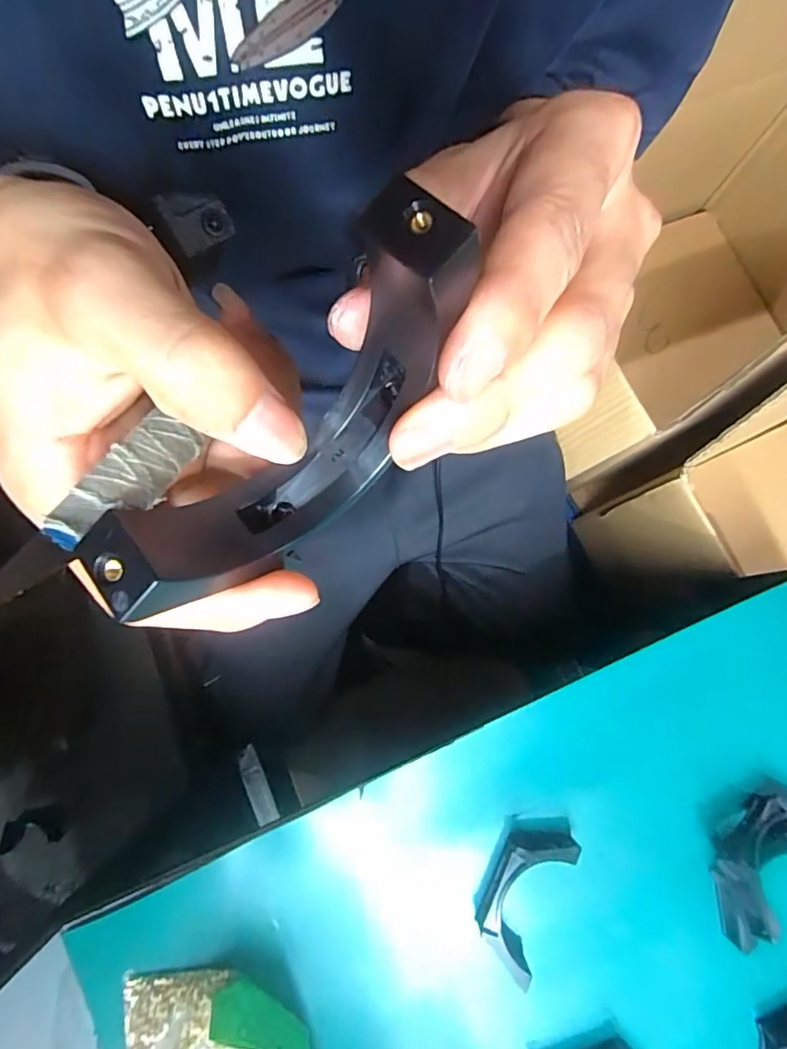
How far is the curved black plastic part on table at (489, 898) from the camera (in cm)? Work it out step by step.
Edge pixels: (567, 817), (508, 971)
Real span ≈ 11.1 cm
Span in pixels = √((567 − 508)² + (971 − 817)²) = 165 px
Focal length ≈ 520 px
Depth = focal length × real span / span in pixels = 520 × 11.1 / 165 = 35.0 cm
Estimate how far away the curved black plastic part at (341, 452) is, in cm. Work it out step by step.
Edge pixels: (466, 218), (118, 622)
Real span ≈ 11.5 cm
Span in pixels = √((466 − 118)² + (622 − 218)²) = 533 px
Depth = focal length × real span / span in pixels = 520 × 11.5 / 533 = 11.2 cm
